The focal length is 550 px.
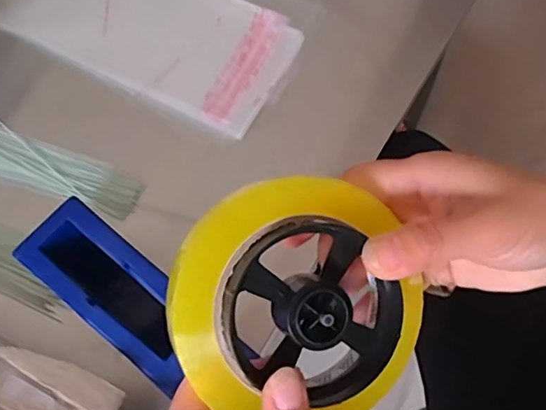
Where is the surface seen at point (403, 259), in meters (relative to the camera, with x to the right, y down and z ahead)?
(0.052, 0.022, 0.217)

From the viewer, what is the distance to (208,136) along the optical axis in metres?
0.573

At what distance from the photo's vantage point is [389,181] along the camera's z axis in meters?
0.250

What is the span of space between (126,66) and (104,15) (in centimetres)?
7.5

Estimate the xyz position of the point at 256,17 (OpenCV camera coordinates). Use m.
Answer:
(-0.017, -0.206, 0.618)

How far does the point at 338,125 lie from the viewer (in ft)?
1.966

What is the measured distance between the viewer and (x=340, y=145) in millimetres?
594

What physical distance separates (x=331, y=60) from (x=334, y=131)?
0.268 feet

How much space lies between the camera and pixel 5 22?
2.115 ft

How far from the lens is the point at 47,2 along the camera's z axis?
650 mm

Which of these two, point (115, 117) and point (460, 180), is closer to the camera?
point (460, 180)

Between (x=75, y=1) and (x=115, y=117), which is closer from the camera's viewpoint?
(x=115, y=117)

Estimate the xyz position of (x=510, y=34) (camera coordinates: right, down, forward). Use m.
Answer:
(0.542, -0.387, 1.252)

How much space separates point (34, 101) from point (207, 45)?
0.194 metres

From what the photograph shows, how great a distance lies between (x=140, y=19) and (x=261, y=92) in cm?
17.2

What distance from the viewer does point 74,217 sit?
1.443 feet

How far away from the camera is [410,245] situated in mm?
218

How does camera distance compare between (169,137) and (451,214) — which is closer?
(451,214)

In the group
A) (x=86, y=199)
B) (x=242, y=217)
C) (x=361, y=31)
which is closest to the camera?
(x=242, y=217)

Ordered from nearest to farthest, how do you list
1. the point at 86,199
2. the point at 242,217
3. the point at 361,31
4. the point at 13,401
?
1. the point at 242,217
2. the point at 13,401
3. the point at 86,199
4. the point at 361,31

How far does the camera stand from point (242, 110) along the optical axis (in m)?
0.586

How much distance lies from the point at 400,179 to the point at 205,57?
41.8cm

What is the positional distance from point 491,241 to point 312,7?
1.558ft
